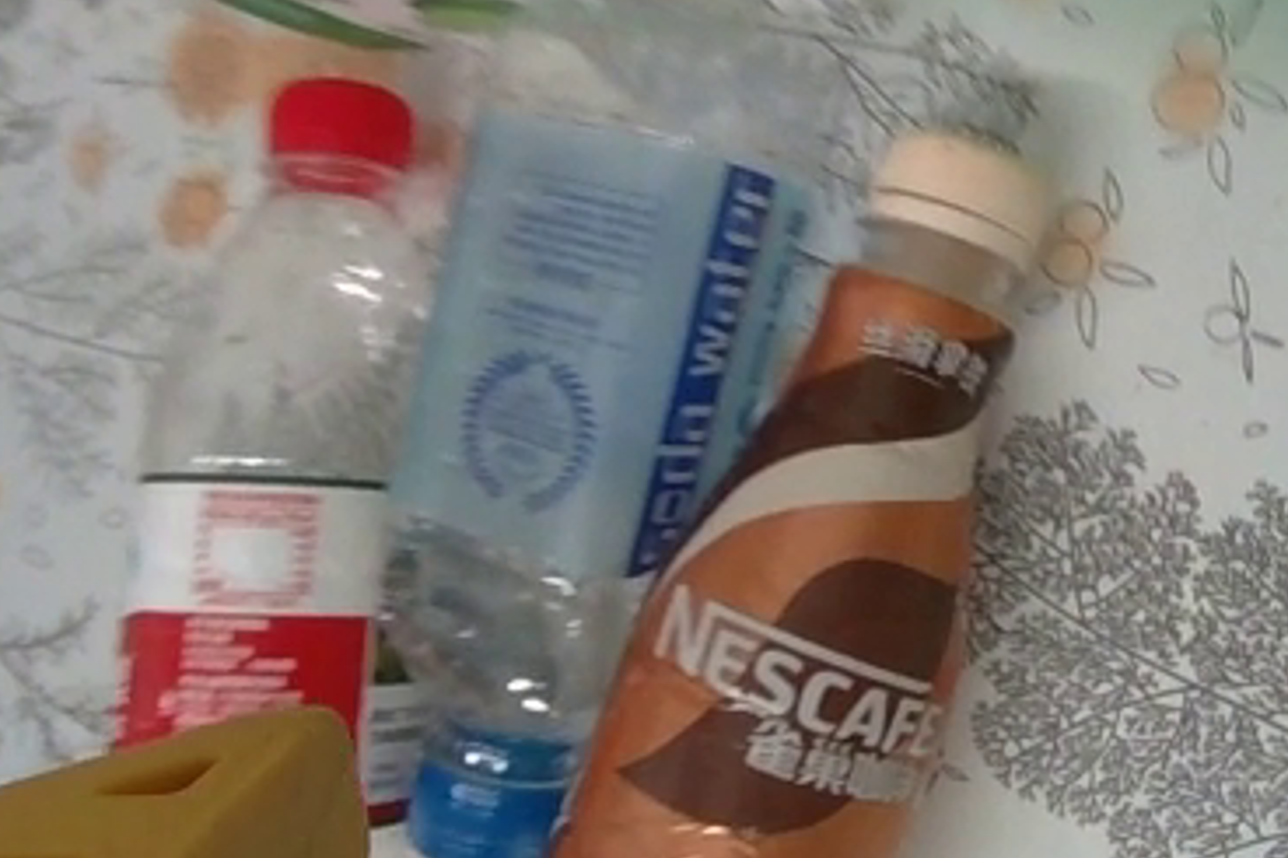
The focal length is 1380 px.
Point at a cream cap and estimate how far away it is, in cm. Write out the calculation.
Location: (939, 180)
Endpoints: (884, 162), (1048, 222)
Size in pixels = sqrt((1048 - 884)^2 + (222 - 162)^2) = 175 px
Physical size ≈ 3.2 cm
Depth = focal length * physical size / size in pixels = 1380 * 3.2 / 175 = 25.2 cm
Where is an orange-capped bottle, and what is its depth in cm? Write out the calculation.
Location: (761, 758)
Endpoints: (672, 563), (956, 672)
Size in pixels = sqrt((956 - 672)^2 + (672 - 563)^2) = 304 px
Physical size ≈ 5.1 cm
Depth = focal length * physical size / size in pixels = 1380 * 5.1 / 304 = 23.2 cm
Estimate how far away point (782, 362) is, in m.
0.262
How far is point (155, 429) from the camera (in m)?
0.276
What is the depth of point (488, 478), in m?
0.247
